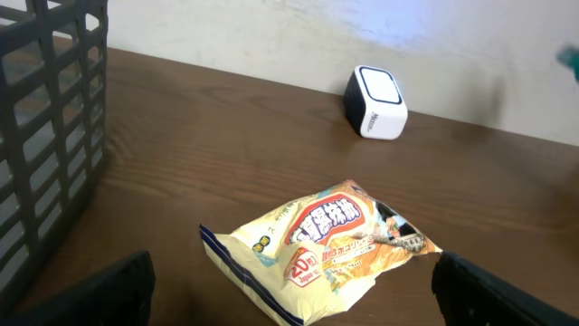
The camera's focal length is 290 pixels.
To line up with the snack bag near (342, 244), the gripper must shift right.
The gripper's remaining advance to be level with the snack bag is 13 centimeters.
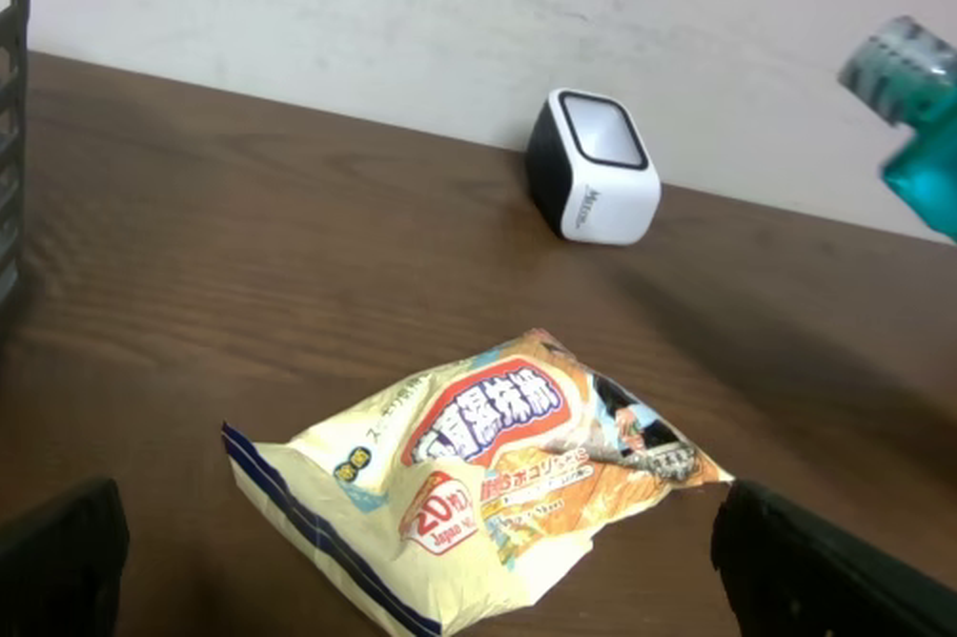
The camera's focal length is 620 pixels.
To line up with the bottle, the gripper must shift right.
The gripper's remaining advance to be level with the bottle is 17 centimeters.
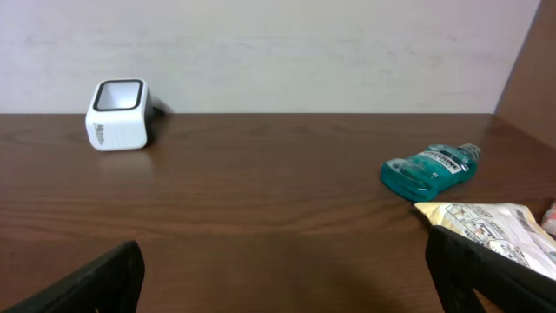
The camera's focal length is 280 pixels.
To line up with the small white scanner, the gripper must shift left.
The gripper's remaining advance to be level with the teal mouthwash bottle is 25 centimeters.
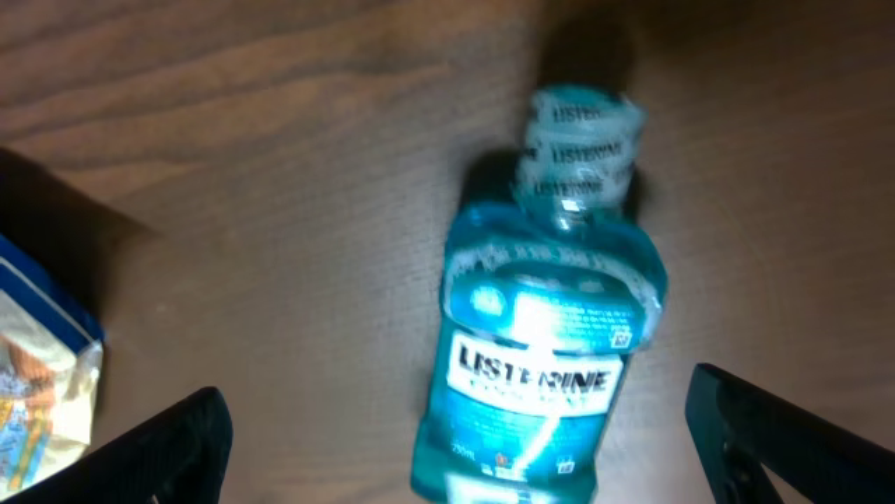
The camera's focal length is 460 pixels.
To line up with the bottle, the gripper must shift right.
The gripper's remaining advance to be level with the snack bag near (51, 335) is 6 centimeters.
